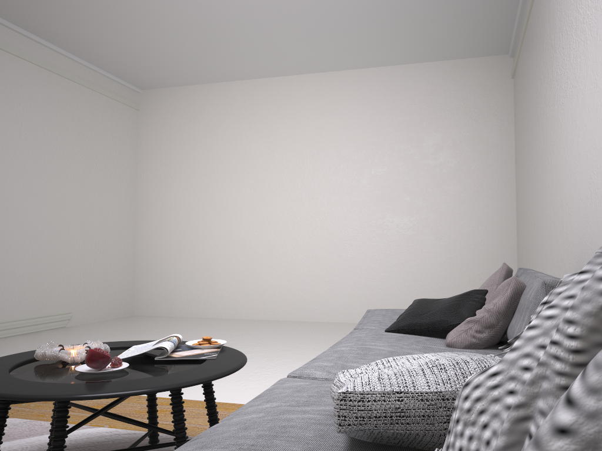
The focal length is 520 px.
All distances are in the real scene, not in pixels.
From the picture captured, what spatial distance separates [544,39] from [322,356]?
3007 millimetres

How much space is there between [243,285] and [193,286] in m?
0.74

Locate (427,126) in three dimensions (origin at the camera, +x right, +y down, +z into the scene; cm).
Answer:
(129, -122, 636)

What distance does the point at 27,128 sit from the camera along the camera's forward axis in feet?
18.3

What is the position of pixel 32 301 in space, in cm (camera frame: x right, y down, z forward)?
(-311, 81, 560)

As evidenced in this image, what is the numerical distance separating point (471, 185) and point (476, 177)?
0.37ft

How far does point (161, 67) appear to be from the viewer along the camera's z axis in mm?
6598

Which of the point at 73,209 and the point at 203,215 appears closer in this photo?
the point at 73,209

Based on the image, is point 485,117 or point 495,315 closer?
point 495,315

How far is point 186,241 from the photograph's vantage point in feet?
23.5

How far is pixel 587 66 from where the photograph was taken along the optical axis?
2465 mm

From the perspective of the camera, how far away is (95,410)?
192cm

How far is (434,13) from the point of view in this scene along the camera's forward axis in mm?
5126

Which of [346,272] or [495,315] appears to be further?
[346,272]

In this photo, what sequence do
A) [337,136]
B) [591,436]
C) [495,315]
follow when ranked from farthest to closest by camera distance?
[337,136], [495,315], [591,436]

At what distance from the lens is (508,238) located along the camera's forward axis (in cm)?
604

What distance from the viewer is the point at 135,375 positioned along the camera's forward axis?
1682 mm

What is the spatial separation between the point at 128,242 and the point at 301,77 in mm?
3262

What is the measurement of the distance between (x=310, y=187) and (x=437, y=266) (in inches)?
74.1

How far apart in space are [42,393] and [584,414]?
1475 mm

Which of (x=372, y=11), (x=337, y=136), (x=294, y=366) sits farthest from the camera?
(x=337, y=136)

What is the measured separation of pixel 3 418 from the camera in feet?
5.55

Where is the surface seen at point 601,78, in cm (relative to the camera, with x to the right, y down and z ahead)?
(118, -63, 220)
